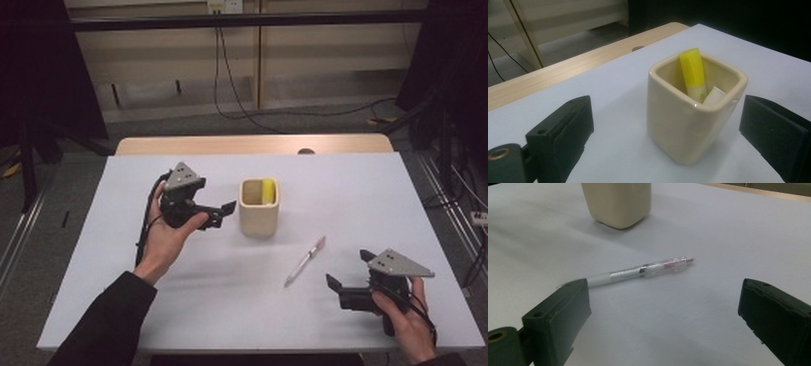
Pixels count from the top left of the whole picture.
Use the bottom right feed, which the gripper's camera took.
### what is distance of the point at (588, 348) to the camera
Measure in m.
0.13 m.

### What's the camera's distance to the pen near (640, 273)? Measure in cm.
18 cm.

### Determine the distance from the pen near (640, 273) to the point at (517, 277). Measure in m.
0.14 m.

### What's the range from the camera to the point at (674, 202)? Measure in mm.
314 mm.

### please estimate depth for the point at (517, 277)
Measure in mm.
186 mm.

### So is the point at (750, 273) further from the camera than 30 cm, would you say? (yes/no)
No.

